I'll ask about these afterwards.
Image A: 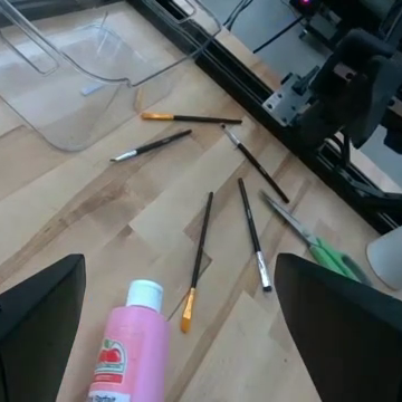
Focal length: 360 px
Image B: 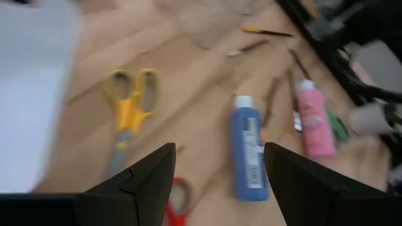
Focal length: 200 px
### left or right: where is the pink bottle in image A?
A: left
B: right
A

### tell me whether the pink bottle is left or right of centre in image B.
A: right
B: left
A

